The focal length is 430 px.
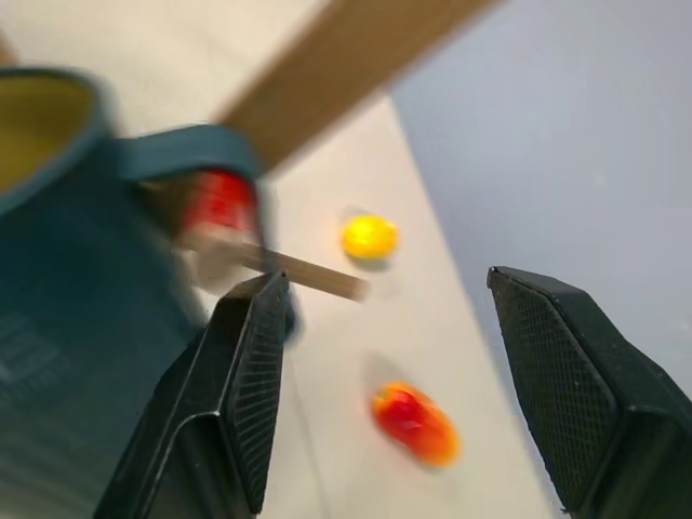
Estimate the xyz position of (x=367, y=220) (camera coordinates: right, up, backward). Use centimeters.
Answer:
(2.8, 4.0, -44.0)

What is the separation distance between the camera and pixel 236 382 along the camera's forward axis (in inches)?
2.52

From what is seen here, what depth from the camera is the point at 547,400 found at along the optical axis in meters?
0.075

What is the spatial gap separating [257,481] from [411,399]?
31.2 centimetres

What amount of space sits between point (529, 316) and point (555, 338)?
0.035ft

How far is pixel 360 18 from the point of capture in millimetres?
105

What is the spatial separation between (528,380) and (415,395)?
30.2cm

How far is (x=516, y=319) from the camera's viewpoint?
0.290ft

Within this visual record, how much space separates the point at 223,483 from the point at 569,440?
0.181 feet

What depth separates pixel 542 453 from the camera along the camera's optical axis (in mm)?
75

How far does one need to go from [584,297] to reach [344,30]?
0.083m

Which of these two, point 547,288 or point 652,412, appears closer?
point 652,412

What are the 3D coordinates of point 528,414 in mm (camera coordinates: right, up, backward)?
(36, -30, -82)

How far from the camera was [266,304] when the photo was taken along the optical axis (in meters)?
0.083

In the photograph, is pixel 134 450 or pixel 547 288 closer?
pixel 134 450

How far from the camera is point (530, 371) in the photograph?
82mm

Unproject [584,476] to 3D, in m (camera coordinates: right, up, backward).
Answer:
(0.038, -0.033, -0.065)

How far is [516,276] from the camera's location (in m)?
0.090

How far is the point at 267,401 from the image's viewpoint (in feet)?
0.259
